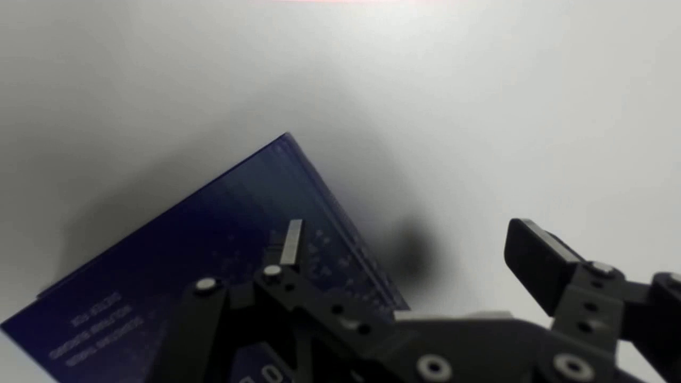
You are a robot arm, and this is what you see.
the blue book at (213, 229) camera range = 8 in
the spot at pixel (406, 247) camera range = 10 in
the spot at pixel (378, 263) camera range = 9 in
